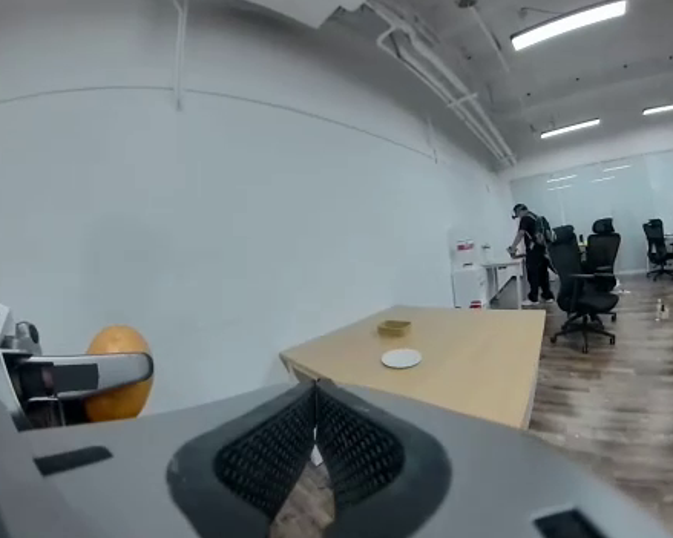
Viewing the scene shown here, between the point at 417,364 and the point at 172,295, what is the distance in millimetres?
962

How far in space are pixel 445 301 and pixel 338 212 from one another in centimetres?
159.4

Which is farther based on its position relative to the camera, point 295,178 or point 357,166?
point 357,166

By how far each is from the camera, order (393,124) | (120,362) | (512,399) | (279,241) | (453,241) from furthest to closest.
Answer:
(453,241), (393,124), (279,241), (512,399), (120,362)

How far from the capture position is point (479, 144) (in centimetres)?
394.4

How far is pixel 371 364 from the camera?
0.848m

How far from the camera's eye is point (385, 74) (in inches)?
75.22

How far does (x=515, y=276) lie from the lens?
4596mm

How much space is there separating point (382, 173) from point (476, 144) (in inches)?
138.44

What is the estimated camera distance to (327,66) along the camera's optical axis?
1394 millimetres

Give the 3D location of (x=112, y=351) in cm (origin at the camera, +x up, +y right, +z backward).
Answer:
(-7.0, -18.2, -13.6)

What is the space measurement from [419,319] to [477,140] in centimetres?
455.4

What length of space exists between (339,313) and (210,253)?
78.1cm

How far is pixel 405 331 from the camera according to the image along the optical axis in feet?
3.498

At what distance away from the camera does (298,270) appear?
117.3 cm

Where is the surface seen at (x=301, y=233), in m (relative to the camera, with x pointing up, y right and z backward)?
(0.185, -0.185, -1.194)

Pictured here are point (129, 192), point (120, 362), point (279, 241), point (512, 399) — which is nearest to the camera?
point (120, 362)

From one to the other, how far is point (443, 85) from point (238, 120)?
207.2 centimetres

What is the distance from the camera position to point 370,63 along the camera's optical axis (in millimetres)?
1761

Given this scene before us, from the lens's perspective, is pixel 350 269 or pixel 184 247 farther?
pixel 350 269

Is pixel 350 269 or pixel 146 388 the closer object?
pixel 146 388

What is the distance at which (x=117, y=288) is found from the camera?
64.0 cm

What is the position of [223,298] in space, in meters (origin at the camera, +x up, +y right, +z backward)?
(-0.127, -0.482, -0.916)
